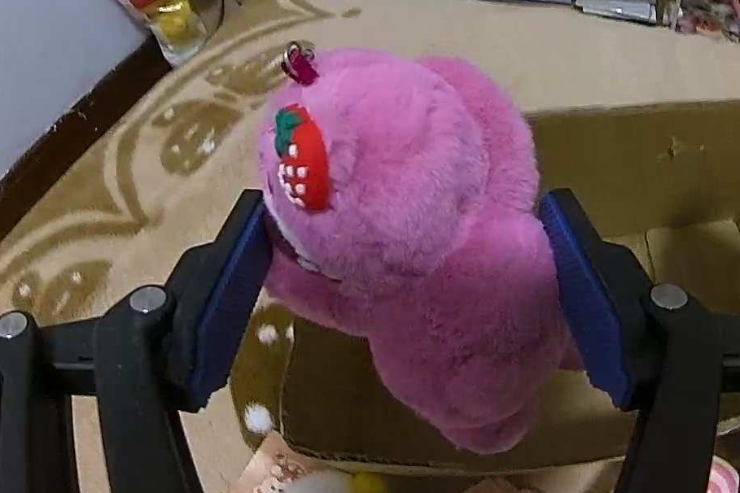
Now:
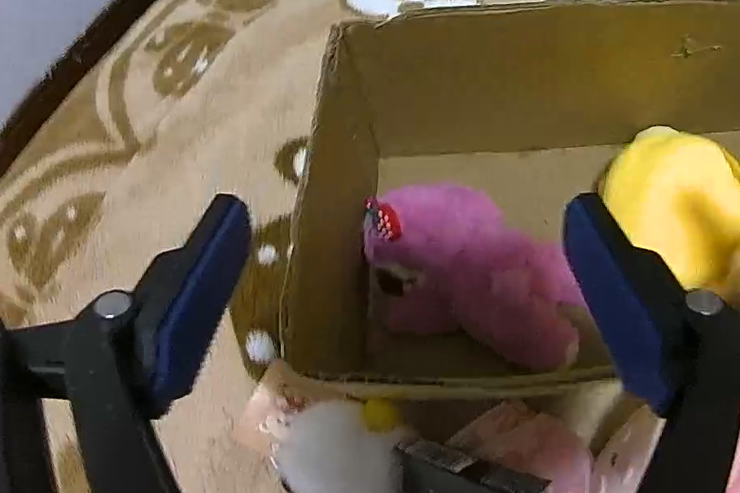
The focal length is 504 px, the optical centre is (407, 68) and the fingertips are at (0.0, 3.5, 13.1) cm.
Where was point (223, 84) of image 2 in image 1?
[229, 168]
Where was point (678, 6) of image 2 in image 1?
[665, 113]
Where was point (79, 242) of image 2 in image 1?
[84, 307]
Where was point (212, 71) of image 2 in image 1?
[219, 154]
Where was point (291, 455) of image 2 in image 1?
out of view
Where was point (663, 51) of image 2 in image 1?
[651, 153]
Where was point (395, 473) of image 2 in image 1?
out of view
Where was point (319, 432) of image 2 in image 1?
out of view
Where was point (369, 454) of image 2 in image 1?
out of view
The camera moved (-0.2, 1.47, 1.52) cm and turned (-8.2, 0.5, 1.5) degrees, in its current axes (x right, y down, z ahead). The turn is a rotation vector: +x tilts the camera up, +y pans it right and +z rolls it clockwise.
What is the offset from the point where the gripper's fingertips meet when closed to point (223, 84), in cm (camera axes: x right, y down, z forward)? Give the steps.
Match in image 1: (229, 168)
Lens distortion: too large to triangulate
Depth by eye ≈ 34.3 cm
Right of the camera ≈ -13.1 cm
Down from the camera ≈ 1.1 cm
From the fingertips = (right, down, depth) - fingertips = (-13.1, 1.1, 34.3) - (0.0, 3.5, 13.1) = (-13.1, -2.4, 21.2) cm
Between the fingers? no
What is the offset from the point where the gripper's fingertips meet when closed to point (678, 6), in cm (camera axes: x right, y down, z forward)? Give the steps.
Match in image 1: (665, 113)
Lens distortion: too large to triangulate
Depth by eye ≈ 20.0 cm
Right of the camera ≈ 12.1 cm
Down from the camera ≈ -2.8 cm
From the fingertips = (right, down, depth) - fingertips = (12.1, -2.8, 20.0) - (0.0, 3.5, 13.1) = (12.1, -6.3, 6.9) cm
Between the fingers? no
